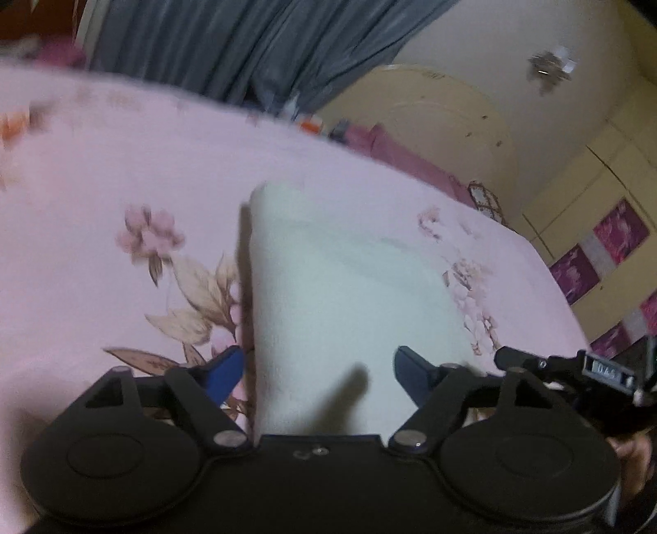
<question>distance camera the spot at pixel (259, 54)
(in meters) Return JSON.</question>
<answer>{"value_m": 1.016}</answer>
<question>Locate the pink floral bedsheet with one point. Return JSON.</question>
<answer>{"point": [103, 197]}</answer>
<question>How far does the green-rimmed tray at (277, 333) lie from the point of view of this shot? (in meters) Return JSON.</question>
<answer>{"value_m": null}</answer>
